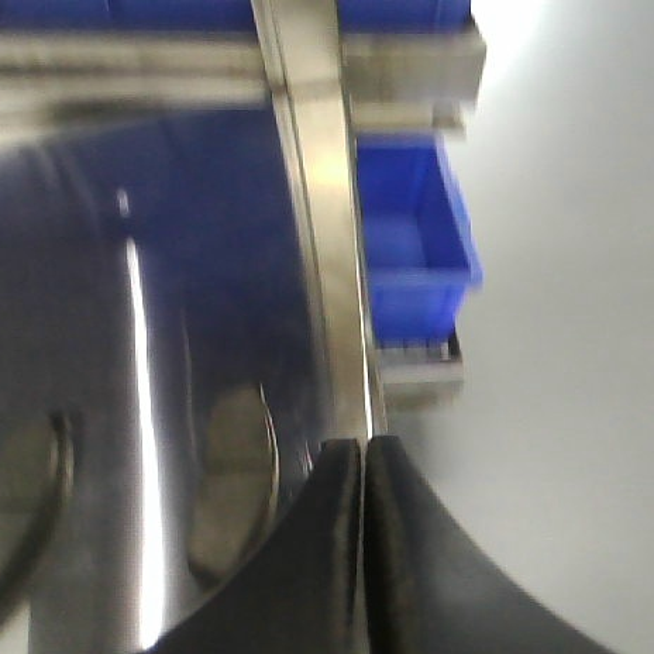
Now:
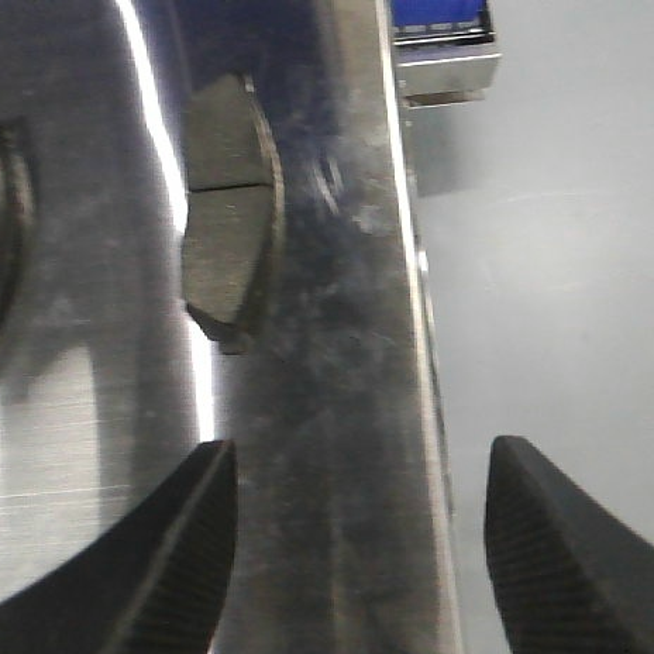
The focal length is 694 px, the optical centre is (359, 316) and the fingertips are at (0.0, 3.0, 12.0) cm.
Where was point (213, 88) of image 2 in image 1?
[236, 396]
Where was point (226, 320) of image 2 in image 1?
[223, 569]
